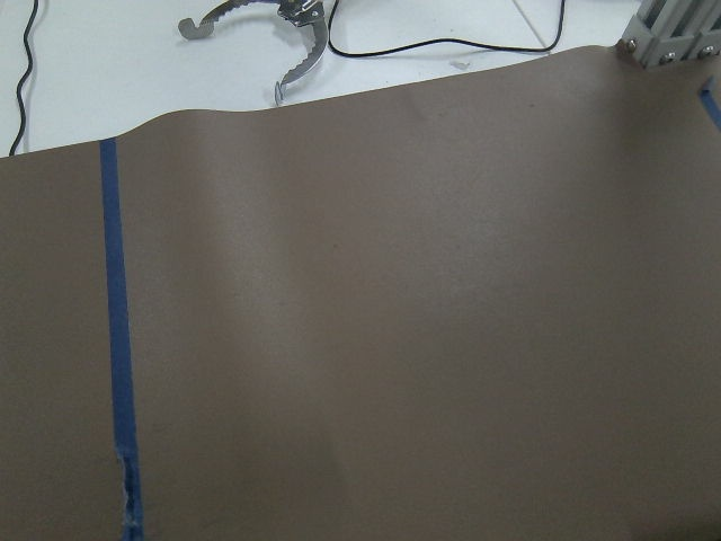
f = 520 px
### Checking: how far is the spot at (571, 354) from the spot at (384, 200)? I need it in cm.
Somewhere around 13.6 centimetres.

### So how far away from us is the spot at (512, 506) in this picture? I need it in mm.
236 millimetres from the camera.

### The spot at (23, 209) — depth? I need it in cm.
Around 30.8 centimetres.

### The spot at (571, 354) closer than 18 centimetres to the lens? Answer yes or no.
No

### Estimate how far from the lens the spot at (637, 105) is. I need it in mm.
360 millimetres, roughly.

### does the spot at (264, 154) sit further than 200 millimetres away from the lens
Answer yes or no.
Yes

